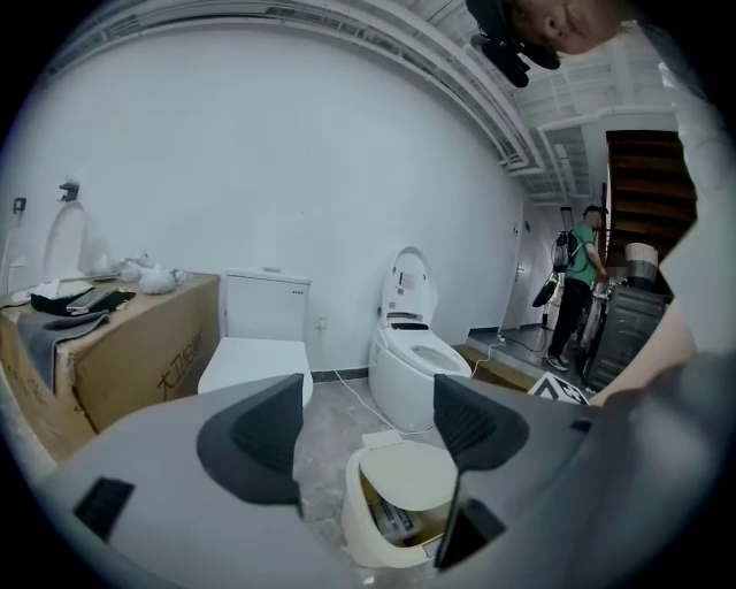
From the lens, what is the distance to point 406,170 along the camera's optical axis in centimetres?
105.7

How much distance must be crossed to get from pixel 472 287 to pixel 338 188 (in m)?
1.541

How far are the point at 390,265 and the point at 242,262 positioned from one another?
82.9 centimetres

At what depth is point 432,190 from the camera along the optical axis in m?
1.190

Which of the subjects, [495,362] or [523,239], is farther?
[523,239]

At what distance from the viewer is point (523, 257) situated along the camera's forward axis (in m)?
2.268

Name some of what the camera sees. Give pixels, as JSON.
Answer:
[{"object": "bin", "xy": [385, 524]}, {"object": "person", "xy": [580, 283]}]

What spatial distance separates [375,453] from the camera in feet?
1.035

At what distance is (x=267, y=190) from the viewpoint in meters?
0.734

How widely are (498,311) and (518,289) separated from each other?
0.731 meters

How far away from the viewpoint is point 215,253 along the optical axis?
686 mm

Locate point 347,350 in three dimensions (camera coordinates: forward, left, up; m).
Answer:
(1.137, 0.161, -0.379)

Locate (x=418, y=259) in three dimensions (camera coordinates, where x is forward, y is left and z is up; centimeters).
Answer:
(117.6, -32.4, 24.4)

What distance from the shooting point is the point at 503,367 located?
1.281 meters

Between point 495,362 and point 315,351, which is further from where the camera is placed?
point 495,362

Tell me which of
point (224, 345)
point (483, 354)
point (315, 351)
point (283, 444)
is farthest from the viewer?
point (483, 354)

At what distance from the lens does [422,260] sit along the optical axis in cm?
118.6

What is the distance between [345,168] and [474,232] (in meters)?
1.328
